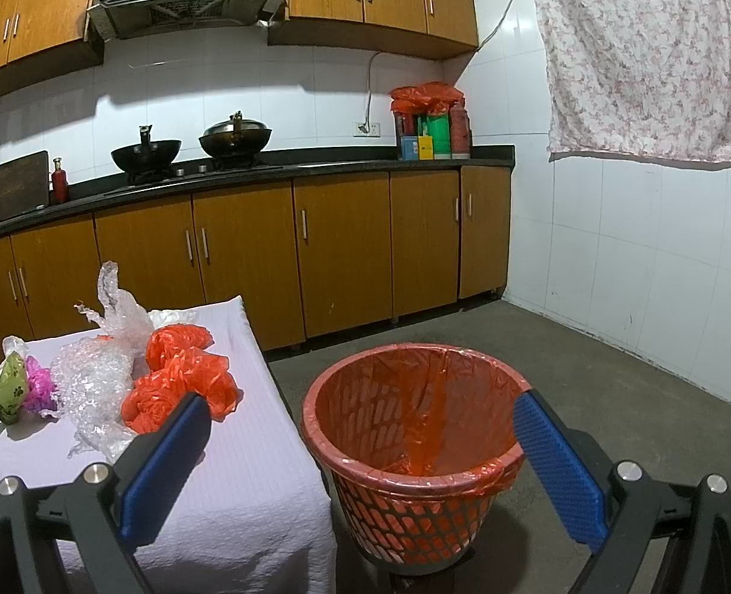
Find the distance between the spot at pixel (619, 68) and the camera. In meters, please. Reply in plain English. Estimated at 1.01 metres.
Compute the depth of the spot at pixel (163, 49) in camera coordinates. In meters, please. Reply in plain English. 1.32 metres, roughly.
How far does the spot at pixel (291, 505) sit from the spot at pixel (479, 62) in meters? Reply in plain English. I get 2.22 metres.
